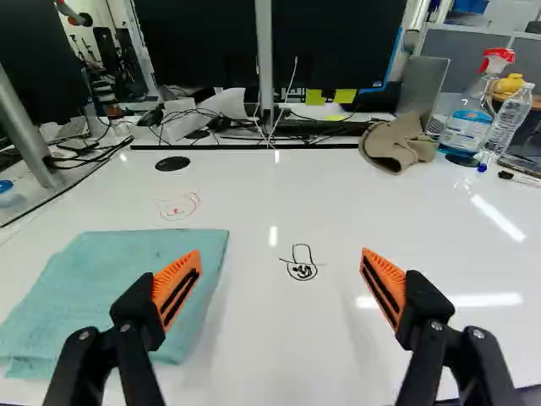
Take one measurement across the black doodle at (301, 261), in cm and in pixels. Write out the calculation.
Real size ~ 4.0 cm
Endpoints: (287, 266), (312, 258)
Size in the image = sqrt((312 - 287)**2 + (266 - 258)**2) = 26 px
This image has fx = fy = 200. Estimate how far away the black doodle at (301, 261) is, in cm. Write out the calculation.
Depth = focal length * real size / size in the image = 200 * 4.0 / 26 = 30.8 cm
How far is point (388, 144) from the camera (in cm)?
60.0
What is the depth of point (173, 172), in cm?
50.5
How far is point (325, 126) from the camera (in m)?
0.689
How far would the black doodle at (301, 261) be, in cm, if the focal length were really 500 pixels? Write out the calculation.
Depth = focal length * real size / size in the image = 500 * 4.0 / 26 = 76.9 cm
